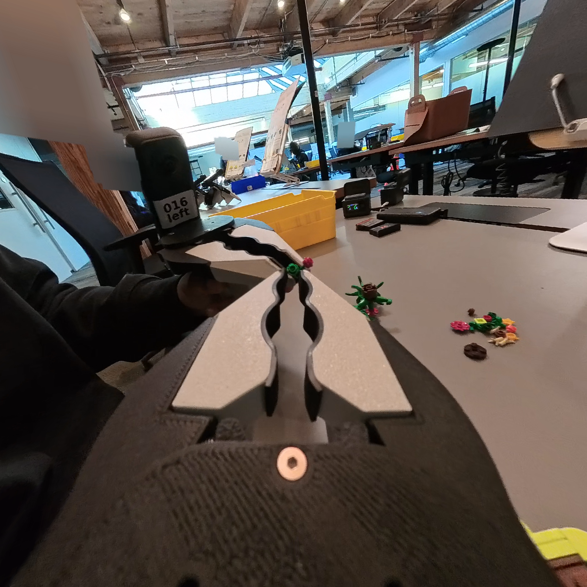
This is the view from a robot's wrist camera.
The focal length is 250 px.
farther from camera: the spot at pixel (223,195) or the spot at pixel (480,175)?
the spot at pixel (480,175)
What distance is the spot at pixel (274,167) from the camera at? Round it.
It's 129 cm away.
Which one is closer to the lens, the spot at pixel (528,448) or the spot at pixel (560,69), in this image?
The spot at pixel (528,448) is closer.
